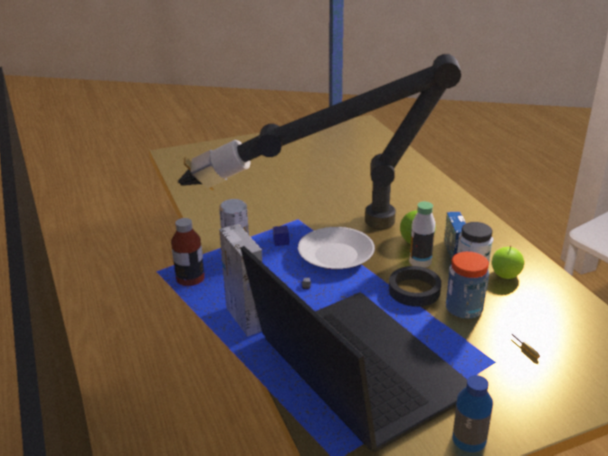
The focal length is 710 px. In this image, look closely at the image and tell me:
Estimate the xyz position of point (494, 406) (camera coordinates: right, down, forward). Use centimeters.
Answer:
(29.4, 27.6, 107.6)

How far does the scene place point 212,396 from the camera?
217.7 cm

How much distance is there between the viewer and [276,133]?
1429 millimetres

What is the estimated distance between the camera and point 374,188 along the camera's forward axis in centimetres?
149.9

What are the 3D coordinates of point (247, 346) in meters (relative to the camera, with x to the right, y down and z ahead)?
(-0.096, 0.201, 1.209)

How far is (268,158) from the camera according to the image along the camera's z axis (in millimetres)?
1834

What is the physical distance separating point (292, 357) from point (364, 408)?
210 mm

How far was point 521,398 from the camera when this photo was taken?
1090mm

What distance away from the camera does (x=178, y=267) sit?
4.403ft

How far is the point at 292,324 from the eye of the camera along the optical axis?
1.054 m

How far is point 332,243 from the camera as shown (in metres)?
1.473

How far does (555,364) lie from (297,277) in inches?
19.84

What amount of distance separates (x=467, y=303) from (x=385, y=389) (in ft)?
0.801

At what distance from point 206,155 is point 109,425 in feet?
3.317

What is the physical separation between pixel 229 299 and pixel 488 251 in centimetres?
49.5

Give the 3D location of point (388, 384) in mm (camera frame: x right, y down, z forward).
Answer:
(133, 245, 1105)

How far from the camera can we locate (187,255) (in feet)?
4.344

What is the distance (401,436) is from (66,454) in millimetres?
463
